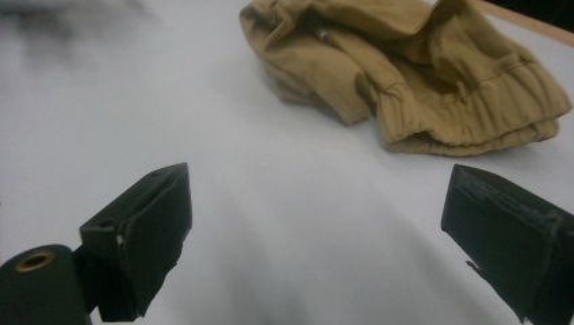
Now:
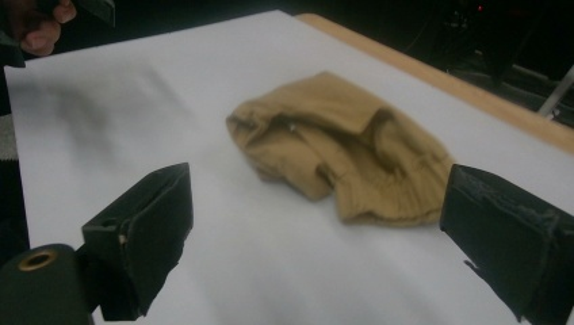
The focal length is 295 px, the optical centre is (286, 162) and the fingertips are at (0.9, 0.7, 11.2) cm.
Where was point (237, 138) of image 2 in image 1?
[254, 41]
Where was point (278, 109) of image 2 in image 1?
[307, 0]
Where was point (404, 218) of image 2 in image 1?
[468, 144]
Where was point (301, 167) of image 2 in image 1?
[336, 76]
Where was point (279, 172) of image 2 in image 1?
[307, 84]
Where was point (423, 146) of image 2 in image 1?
[502, 45]
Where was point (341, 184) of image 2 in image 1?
[387, 100]
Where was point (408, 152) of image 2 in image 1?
[479, 55]
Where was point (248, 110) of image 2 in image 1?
[269, 1]
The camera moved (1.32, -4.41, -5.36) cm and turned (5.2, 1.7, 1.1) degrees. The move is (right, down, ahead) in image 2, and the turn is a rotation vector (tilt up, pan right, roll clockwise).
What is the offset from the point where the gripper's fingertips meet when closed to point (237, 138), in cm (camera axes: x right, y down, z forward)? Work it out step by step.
In image 1: (254, 41)
Lens distortion: small
Corrected for the turn = (254, 41) rotated by (-5.2, -1.7, -1.1) degrees = (244, 72)
Shift in y = 72 - 138 = -66 px
Pixels from centre = 72 - 162 = -90 px
Depth = (focal length * move down - pixels from centre * move ahead) / shift = (295 * (-4.41) - (-90) * (-5.36)) / (-66) = (-1300.95 - 482.4) / (-66) = -1783.35 / (-66) = 27.0 cm
Right of the camera = (x - centre x) * depth / focal length = (237 - 286) * 27.0 / 295 = -4.5 cm
Down from the camera = (y - centre y) * depth / focal length = (138 - 162) * 27.0 / 295 = -2.2 cm
Offset = (right, down, depth) - fingertips = (-4.5, -2.2, 27.0) - (0.9, 0.7, 11.2) = (-5.4, -2.9, 15.8) cm
If I closed now, would that point be between the fingertips? no
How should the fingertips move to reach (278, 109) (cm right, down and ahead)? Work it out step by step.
In image 1: (307, 0)
Lens distortion: small
Corrected for the turn = (307, 0) rotated by (-5.2, -1.7, -1.1) degrees = (295, 33)
Shift in y = 33 - 109 = -76 px
Pixels from centre = 33 - 162 = -129 px
Depth = (focal length * move down - pixels from centre * move ahead) / shift = (295 * (-4.41) - (-129) * (-5.36)) / (-76) = (-1300.95 - 691.44) / (-76) = -1992.39 / (-76) = 26.2 cm
Right of the camera = (x - centre x) * depth / focal length = (278 - 286) * 26.2 / 295 = -0.7 cm
Down from the camera = (y - centre y) * depth / focal length = (109 - 162) * 26.2 / 295 = -4.7 cm
Offset = (right, down, depth) - fingertips = (-0.7, -4.7, 26.2) - (0.9, 0.7, 11.2) = (-1.6, -5.4, 15.0) cm
If I closed now, would that point be between the fingertips? no
